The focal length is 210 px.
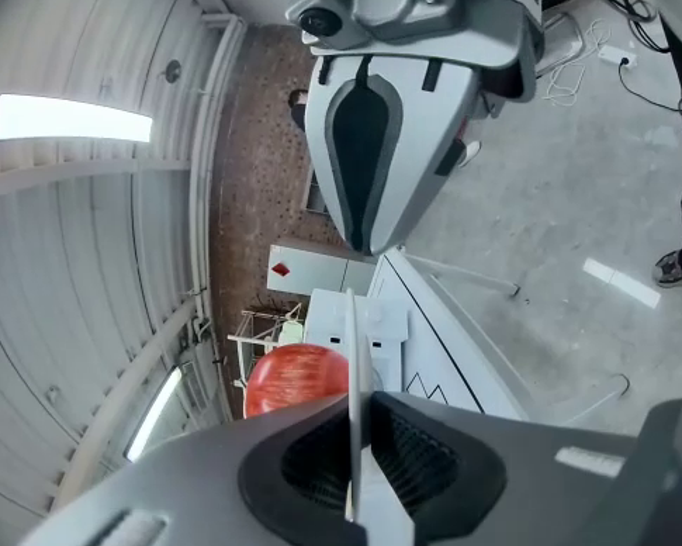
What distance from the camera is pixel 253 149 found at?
92.04 inches

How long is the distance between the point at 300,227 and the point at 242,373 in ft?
7.684

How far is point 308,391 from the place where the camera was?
11.8cm

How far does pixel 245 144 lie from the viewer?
7.557 feet

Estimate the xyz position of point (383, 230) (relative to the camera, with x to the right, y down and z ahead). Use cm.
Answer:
(2.1, -2.2, 10.4)

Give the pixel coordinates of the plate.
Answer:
(352,356)

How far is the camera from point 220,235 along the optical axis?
2.702 m

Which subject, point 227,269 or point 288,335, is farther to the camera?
point 227,269

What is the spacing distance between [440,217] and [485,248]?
718 mm

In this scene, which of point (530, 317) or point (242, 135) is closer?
point (530, 317)

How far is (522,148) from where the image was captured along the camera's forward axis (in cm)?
93.8

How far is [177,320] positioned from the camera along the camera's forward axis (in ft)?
8.219

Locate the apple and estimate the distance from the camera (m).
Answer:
(294, 377), 0.122 m

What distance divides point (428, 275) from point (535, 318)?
0.607m

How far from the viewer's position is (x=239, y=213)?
2612 mm

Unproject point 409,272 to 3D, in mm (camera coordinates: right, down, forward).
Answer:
(199, -4, 595)

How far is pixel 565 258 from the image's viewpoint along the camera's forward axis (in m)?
0.645

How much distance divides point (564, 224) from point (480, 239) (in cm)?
59.8

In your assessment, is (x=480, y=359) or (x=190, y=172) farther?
(x=190, y=172)
